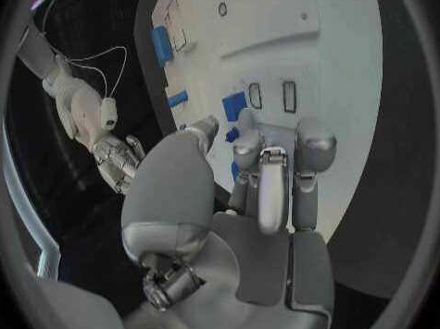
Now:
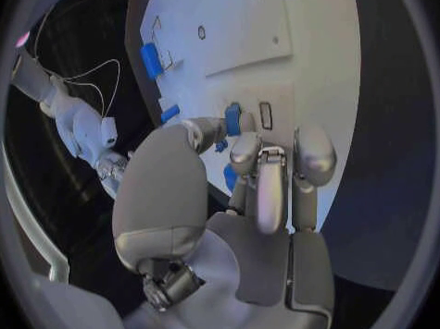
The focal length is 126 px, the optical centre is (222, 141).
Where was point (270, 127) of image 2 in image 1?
[292, 110]
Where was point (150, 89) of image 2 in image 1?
[157, 77]
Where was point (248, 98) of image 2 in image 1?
[270, 78]
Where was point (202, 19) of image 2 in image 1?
out of view
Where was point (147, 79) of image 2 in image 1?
[155, 66]
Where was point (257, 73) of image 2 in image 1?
[280, 52]
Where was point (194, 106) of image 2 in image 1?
[206, 91]
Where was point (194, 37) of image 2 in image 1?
[214, 14]
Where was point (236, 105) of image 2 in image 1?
[256, 86]
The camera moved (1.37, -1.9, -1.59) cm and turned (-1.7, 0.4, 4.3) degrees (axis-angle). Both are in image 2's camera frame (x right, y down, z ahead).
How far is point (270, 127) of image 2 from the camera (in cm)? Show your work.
Match in image 1: (292, 110)
Lens distortion: too large to triangulate
Depth by eye ≈ 11.7 cm
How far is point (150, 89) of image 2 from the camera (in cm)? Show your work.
Match in image 1: (157, 77)
Lens distortion: too large to triangulate
Depth by eye ≈ 37.7 cm
